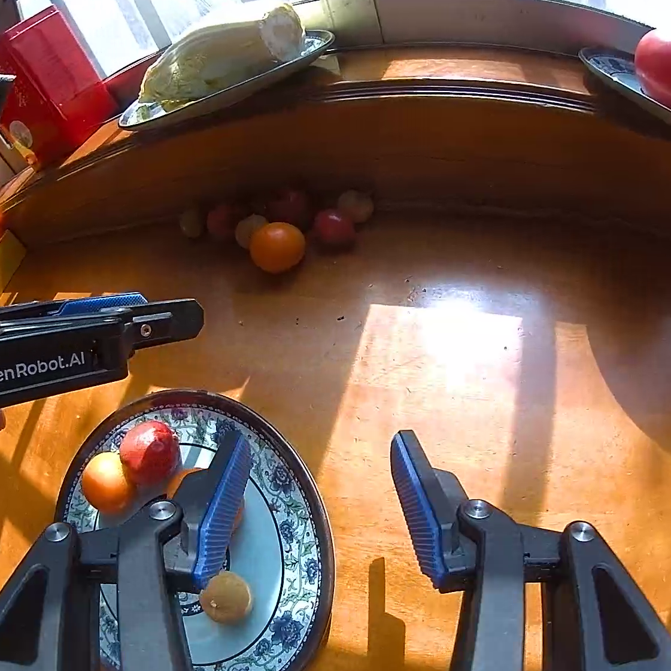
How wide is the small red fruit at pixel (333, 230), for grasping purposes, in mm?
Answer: About 27 mm across.
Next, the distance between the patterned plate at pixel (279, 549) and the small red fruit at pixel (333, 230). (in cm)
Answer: Estimated: 18.7 cm.
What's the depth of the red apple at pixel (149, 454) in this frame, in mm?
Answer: It's 161 mm away.
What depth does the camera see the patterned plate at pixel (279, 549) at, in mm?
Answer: It's 149 mm away.
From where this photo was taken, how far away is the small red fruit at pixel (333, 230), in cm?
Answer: 23.0 cm from the camera.
